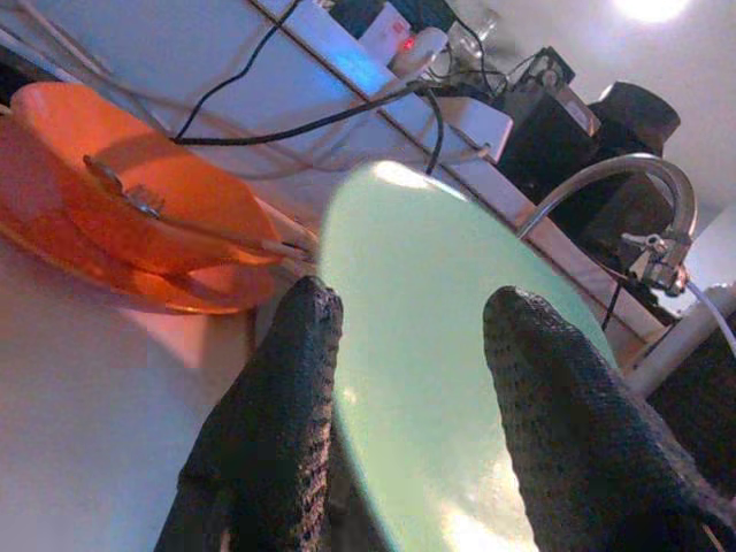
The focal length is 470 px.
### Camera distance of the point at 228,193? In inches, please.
16.0

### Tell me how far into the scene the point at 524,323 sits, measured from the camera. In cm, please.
8.4

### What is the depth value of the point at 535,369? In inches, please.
3.0

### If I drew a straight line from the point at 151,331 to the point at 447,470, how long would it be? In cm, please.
19.7

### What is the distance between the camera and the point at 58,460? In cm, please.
17.6

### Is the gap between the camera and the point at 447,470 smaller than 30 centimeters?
yes

